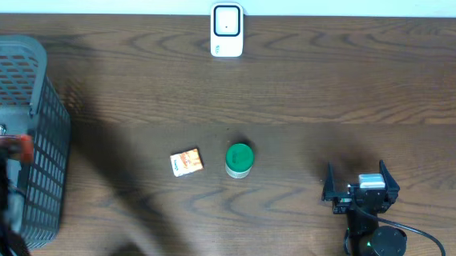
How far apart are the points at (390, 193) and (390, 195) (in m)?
0.005
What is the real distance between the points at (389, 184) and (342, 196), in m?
0.091
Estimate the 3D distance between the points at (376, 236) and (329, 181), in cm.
15.5
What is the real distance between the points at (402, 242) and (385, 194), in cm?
15.2
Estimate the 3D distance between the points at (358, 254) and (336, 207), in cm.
9.3
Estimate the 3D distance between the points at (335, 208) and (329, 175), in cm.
6.6
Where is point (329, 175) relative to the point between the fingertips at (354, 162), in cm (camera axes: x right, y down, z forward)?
-5.8, 2.5, -2.1
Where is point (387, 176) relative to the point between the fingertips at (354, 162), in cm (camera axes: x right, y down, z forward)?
4.5, 2.4, -4.9
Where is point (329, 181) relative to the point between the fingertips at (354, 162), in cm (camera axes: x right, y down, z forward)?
-6.2, 3.5, -3.1
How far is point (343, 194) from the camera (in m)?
0.703
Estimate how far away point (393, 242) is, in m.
0.593
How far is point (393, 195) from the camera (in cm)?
70.3
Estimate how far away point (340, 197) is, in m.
0.702
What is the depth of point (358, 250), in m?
0.667
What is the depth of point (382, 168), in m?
0.726
